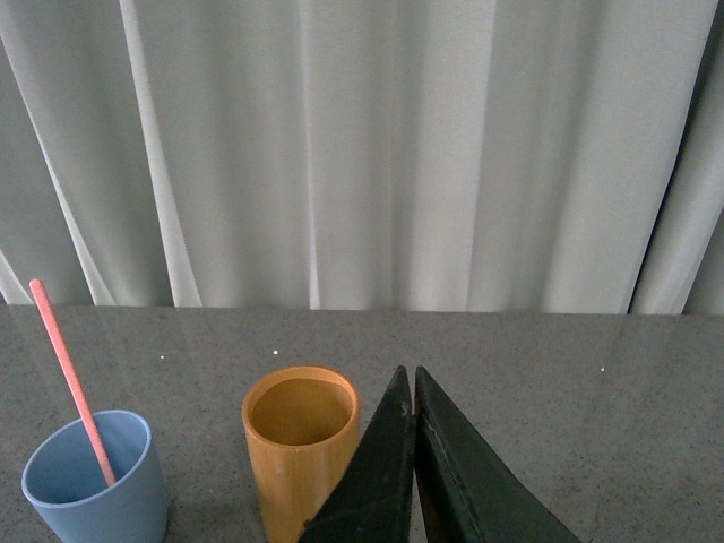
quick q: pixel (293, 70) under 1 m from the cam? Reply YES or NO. YES.
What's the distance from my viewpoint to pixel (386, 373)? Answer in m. The camera is 0.524 m from pixel (386, 373).
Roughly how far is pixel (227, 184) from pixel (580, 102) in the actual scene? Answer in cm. My estimate is 42.4 cm.
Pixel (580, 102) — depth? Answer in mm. That's 496 mm.
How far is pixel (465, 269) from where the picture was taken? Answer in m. 0.595 m or so.
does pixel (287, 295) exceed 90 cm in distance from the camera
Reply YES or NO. NO.
